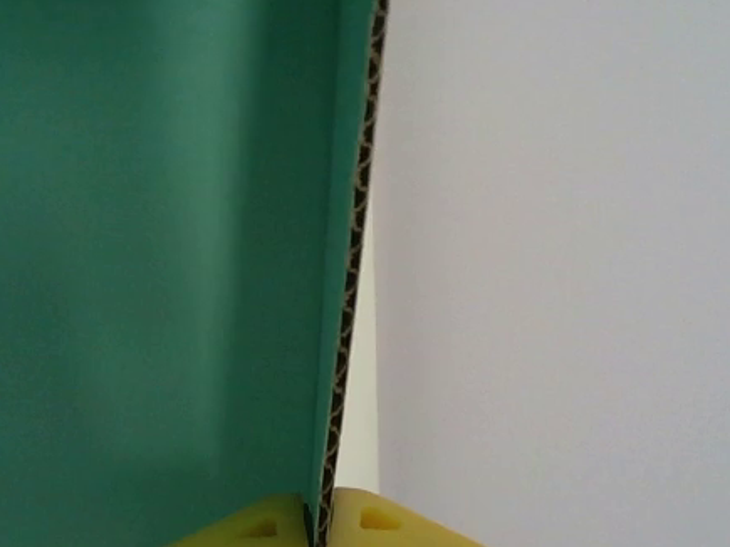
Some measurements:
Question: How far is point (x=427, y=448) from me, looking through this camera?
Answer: 46.7 cm

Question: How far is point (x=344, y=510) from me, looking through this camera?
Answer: 8.2 cm

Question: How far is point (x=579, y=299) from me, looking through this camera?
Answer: 41.3 cm

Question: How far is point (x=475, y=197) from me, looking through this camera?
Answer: 43.5 cm

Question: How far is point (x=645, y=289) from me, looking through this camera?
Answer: 40.1 cm

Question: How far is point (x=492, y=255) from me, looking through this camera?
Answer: 43.5 cm

